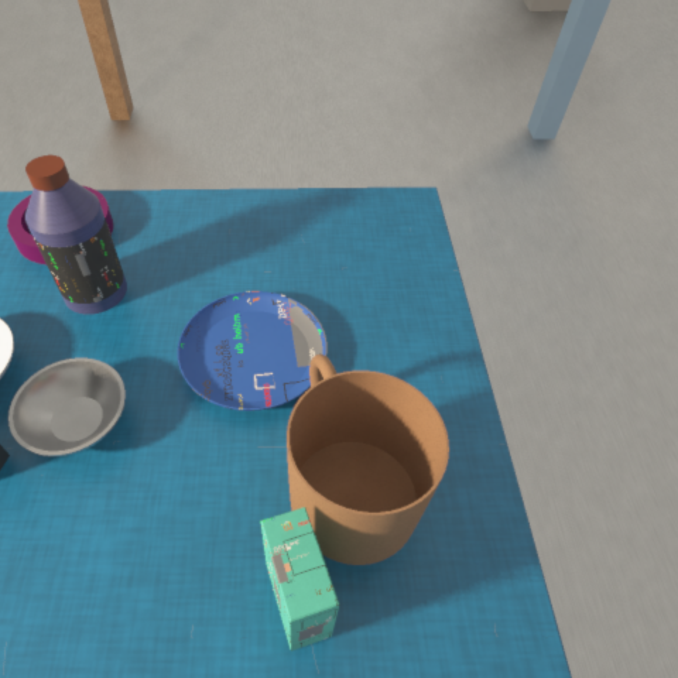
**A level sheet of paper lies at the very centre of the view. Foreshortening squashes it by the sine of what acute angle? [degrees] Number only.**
51

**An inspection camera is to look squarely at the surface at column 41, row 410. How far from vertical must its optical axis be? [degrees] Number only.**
39

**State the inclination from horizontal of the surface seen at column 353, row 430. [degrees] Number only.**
89

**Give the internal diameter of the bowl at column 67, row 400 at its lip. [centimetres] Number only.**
8.3

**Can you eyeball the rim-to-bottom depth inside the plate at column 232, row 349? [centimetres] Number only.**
1.2

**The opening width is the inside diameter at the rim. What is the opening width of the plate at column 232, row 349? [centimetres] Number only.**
12.9

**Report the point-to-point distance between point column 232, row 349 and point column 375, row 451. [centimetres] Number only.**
15.6

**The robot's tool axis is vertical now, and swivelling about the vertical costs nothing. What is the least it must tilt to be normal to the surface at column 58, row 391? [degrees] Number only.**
40

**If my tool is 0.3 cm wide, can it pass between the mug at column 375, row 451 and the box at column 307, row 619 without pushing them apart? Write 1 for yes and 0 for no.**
1

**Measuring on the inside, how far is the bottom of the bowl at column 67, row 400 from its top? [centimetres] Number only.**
2.3

